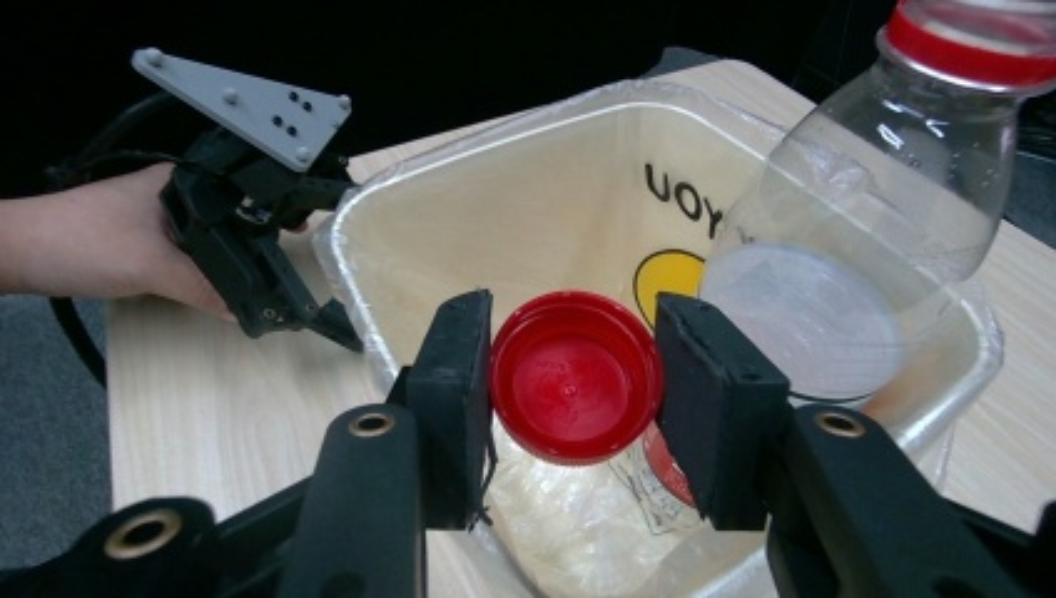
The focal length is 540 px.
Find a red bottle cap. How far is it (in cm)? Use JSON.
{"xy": [574, 377], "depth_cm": 9.2}
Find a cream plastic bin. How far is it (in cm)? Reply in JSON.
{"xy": [549, 160], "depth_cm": 22.3}
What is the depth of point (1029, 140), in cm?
154.9
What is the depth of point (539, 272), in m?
0.269
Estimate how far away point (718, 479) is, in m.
0.074
